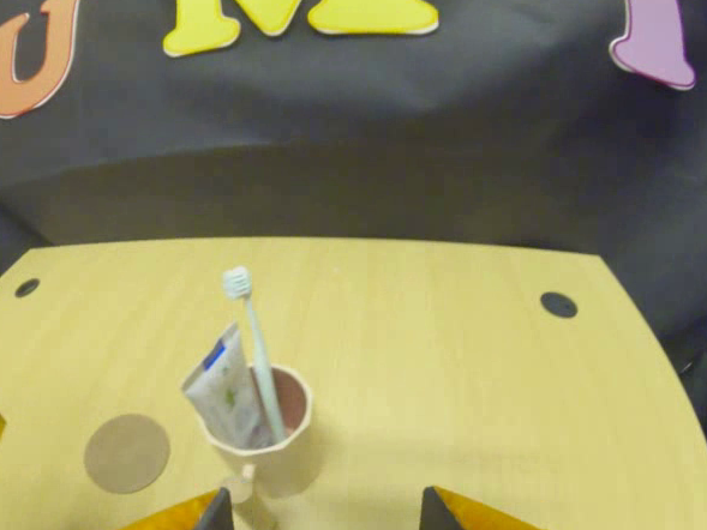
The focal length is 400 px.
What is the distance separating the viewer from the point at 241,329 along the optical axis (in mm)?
424

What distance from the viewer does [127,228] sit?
603 millimetres

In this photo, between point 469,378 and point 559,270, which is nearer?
point 469,378

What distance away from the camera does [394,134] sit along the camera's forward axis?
1.558 feet

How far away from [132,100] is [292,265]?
0.372 meters

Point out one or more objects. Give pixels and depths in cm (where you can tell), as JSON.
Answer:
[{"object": "white toothpaste tube", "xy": [223, 398]}, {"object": "light wooden desktop", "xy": [425, 391], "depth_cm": 34.1}, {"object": "side handle", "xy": [243, 483], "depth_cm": 17.4}]

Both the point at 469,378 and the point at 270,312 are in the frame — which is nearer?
the point at 469,378

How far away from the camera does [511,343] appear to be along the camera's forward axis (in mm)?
396

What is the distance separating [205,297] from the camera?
1.551 feet

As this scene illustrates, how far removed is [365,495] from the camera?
245 millimetres

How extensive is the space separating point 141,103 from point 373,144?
331 mm

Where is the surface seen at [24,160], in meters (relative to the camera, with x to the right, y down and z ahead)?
(-0.569, -0.270, 0.509)

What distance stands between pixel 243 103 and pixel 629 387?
58.8cm

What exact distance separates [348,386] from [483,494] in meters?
0.166

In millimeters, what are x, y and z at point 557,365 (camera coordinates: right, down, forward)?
(218, 106, 366)

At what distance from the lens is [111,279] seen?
0.519 metres

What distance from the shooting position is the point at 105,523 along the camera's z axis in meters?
0.202

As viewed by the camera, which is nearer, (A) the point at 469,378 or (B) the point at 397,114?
(A) the point at 469,378
